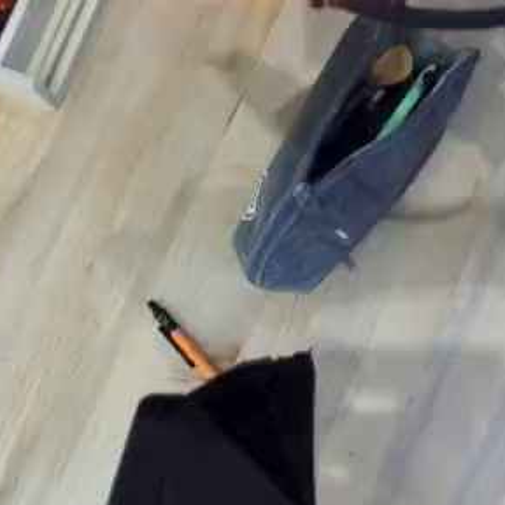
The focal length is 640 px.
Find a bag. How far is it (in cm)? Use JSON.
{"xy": [314, 209], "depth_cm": 43.5}
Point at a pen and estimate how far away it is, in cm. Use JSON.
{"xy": [170, 330], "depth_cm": 50.8}
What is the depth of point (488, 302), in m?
0.500
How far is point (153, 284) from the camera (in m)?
0.524
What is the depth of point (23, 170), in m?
0.545
